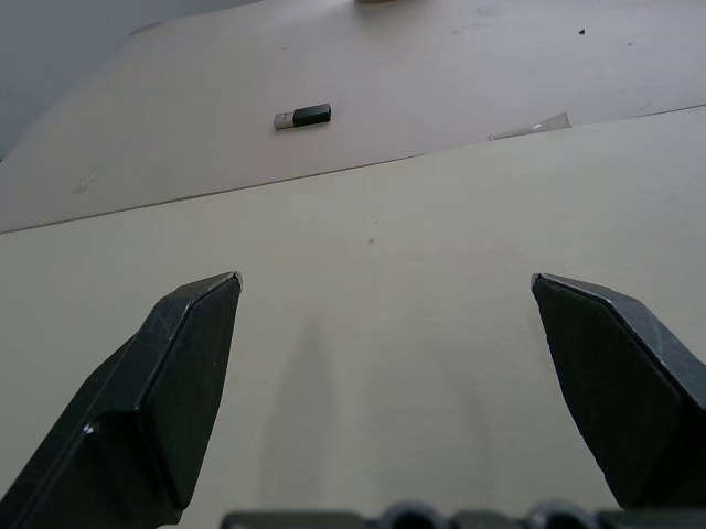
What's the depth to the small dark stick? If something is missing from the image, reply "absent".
Roughly 24.5 centimetres.
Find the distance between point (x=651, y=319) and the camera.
Roughly 7.0 centimetres.
